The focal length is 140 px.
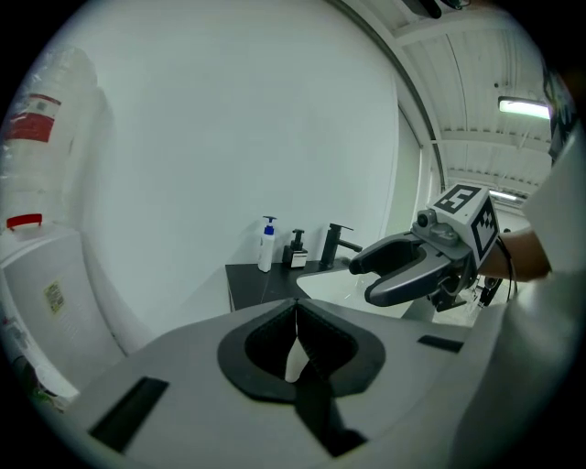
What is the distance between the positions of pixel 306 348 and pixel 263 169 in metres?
0.445

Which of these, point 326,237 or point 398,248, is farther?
point 326,237

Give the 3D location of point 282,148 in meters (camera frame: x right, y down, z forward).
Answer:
(-0.036, -0.280, 0.423)

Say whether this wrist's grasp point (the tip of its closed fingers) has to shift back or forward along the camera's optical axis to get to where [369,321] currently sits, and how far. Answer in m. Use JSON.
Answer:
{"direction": "back", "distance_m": 0.049}

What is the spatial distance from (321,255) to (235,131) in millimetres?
583

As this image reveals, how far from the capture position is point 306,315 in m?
0.090

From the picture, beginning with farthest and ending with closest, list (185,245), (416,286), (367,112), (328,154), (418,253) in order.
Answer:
(367,112)
(328,154)
(185,245)
(418,253)
(416,286)

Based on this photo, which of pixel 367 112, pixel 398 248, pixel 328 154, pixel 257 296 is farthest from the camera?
pixel 367 112

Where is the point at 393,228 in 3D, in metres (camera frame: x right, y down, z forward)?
(1.180, -0.040, 1.424)

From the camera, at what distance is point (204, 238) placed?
0.367m

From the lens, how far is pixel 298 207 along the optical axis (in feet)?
1.661

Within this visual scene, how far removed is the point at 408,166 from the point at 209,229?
88.29 inches

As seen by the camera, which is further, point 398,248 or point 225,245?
point 225,245

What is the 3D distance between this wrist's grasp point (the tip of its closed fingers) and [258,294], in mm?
235

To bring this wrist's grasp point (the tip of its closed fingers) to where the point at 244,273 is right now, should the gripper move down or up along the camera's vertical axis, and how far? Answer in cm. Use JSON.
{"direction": "down", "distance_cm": 6.8}

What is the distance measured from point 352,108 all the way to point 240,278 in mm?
896

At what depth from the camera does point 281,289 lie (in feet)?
1.128

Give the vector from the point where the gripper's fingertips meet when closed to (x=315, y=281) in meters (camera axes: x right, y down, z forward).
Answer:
(0.072, 0.125, 0.364)

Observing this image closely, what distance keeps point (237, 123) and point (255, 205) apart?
26.2 cm

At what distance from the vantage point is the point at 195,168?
31.2cm

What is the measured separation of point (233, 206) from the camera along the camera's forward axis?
39.2 centimetres

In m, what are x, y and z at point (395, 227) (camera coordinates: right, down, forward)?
(1.237, -0.053, 1.457)

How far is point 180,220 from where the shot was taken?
322mm

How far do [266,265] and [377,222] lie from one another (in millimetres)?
806

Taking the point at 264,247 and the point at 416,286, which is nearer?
the point at 416,286

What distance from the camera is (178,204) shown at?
12.20 inches

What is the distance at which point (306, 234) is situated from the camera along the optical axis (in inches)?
21.88
